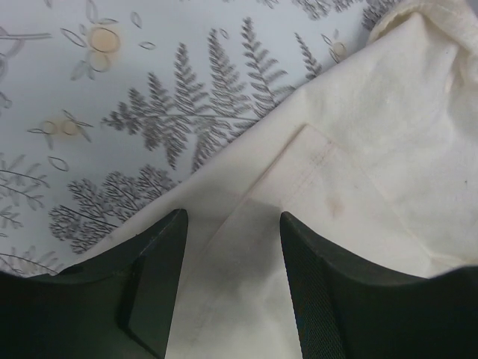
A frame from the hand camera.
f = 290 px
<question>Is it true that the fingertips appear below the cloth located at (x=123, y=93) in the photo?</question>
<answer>yes</answer>
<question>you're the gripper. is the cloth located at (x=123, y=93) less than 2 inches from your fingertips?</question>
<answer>no</answer>
